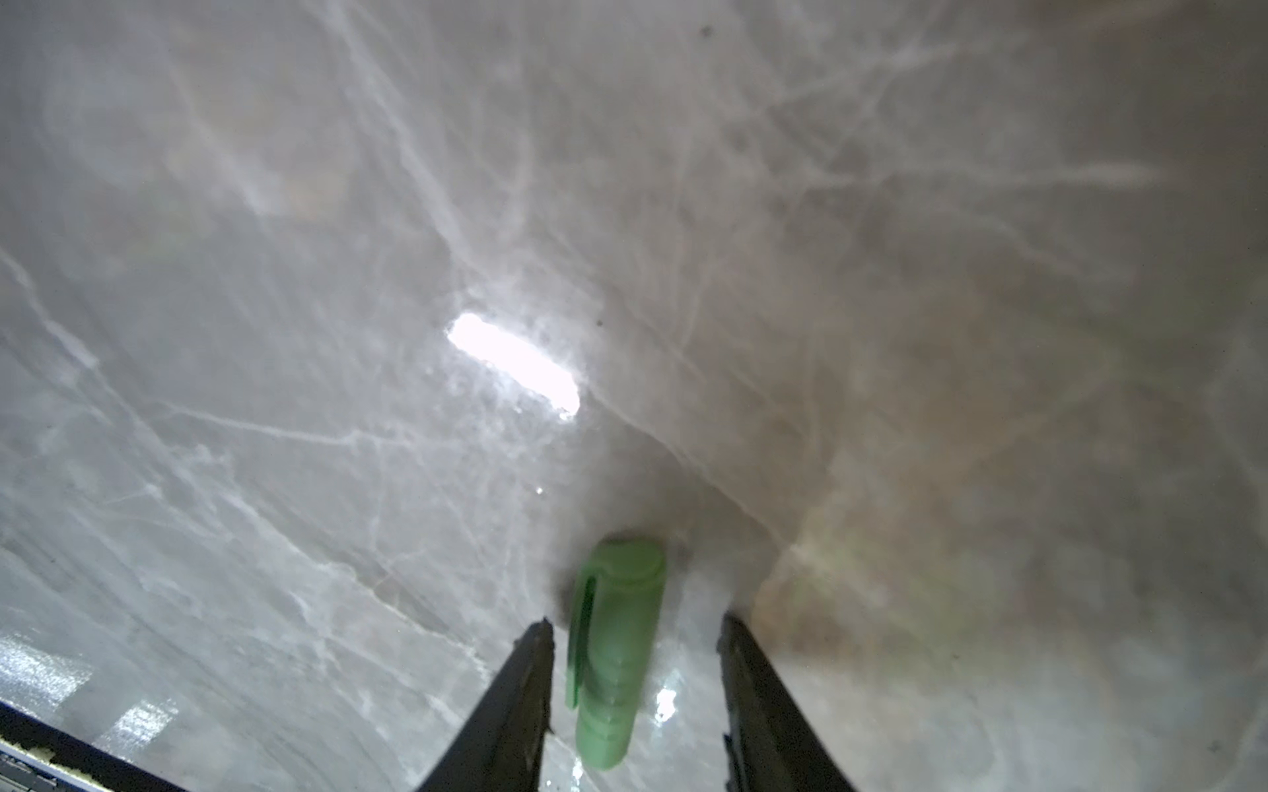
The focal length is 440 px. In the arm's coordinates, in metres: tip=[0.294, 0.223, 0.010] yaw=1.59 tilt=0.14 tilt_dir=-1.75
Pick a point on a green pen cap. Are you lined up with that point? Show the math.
Green pen cap: at (618, 592)
Going straight down, the gripper lands at: (634, 648)
Error right in the image ≈ -0.003 m
Error up in the image ≈ 0.020 m
Image right, in the arm's axes = (cos(yaw), sin(yaw)) = (cos(1.59), sin(1.59)) = (-0.019, 1.000)
Image up, in the arm's axes = (-sin(yaw), cos(yaw)) = (-1.000, -0.019)
Move = error right × image right + error up × image up = -0.003 × (-0.019, 1.000) + 0.020 × (-1.000, -0.019) = (-0.020, -0.003) m
Goal = tip + move = (0.294, 0.223) + (-0.020, -0.003) = (0.274, 0.220) m
Length of the move = √((-0.020)² + (-0.003)²) = 0.02022 m
Lined up (within 0.02 m)? 0.02022 ≥ 0.02, so no
